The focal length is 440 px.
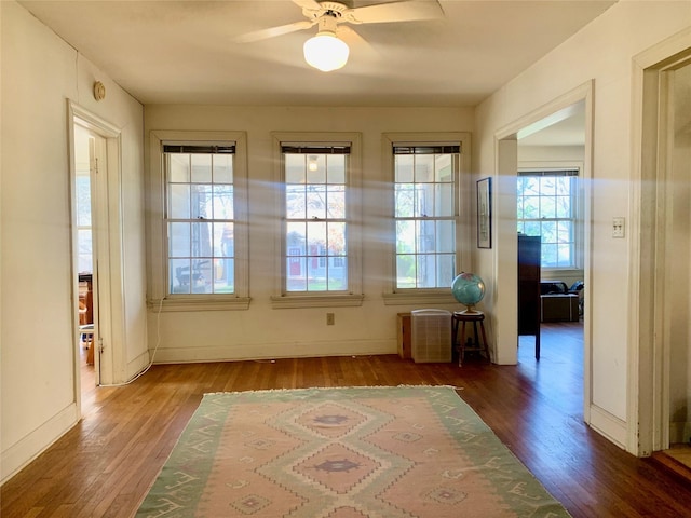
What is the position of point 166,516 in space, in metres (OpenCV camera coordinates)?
(-0.80, 1.16, 1.98)

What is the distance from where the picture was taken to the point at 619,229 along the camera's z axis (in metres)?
2.66

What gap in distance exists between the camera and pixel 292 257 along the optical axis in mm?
4805

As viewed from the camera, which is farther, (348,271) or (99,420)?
(348,271)

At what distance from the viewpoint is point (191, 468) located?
2.41 m

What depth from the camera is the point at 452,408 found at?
10.6 feet

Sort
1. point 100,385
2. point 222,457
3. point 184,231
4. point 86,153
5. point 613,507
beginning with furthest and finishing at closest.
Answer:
point 86,153 → point 184,231 → point 100,385 → point 222,457 → point 613,507

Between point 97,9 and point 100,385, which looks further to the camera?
point 100,385

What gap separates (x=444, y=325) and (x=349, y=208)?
5.26 ft

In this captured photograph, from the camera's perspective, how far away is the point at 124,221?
4.03 metres

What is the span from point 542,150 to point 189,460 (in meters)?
6.66

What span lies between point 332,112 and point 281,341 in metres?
2.53

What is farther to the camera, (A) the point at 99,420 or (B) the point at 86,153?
(B) the point at 86,153

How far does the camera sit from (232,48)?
322 centimetres

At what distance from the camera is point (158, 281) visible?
461 centimetres

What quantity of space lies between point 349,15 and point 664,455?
3.06 metres

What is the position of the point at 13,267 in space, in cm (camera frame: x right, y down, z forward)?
(-185, 5, 246)

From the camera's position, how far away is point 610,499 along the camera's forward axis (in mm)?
2107

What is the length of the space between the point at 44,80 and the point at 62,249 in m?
1.08

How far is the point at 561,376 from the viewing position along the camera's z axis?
4.04 meters

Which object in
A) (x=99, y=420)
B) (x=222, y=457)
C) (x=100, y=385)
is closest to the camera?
(x=222, y=457)

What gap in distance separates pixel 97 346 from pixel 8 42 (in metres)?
2.47

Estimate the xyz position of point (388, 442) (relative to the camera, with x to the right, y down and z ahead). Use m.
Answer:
(0.26, 1.13, 2.70)
